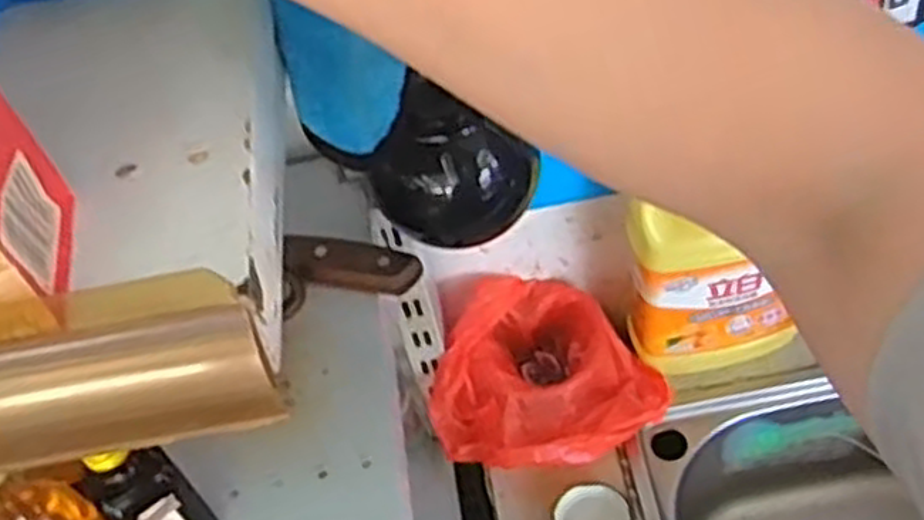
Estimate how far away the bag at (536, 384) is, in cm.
75.2
